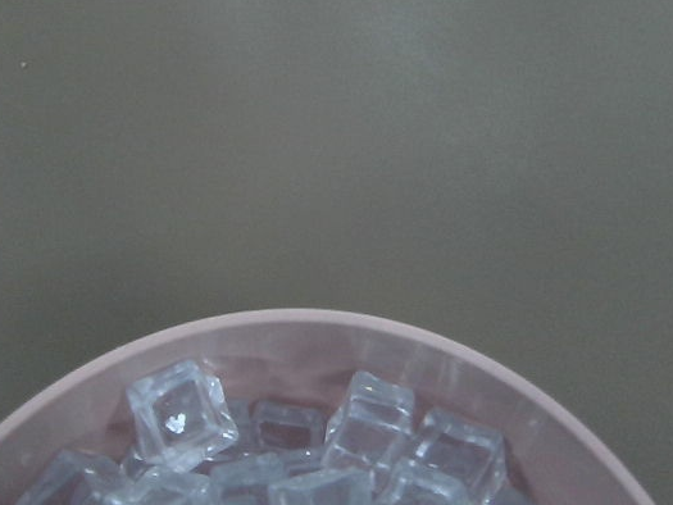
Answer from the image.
In the actual world, pixel (451, 180) is how far from pixel (586, 44)? Round it. Answer: about 11 cm
What's the distance from my viewpoint to pixel (541, 371)? Round it. Answer: about 25 cm
How far does pixel (592, 23) lie from the point of view of this shot? Round it. Answer: about 31 cm
need distance pixel (319, 185) to pixel (642, 277)
Round it. Answer: about 15 cm
Where along the depth axis is pixel (586, 44), counting from the camera? Round it. Answer: about 31 cm
Distance of pixel (451, 180) from the lens? Round it. Answer: about 28 cm
How far does the camera sit from pixel (642, 277)? Round it. Answer: about 27 cm
Quick one: depth of pixel (140, 319)? Round it. Answer: about 25 cm
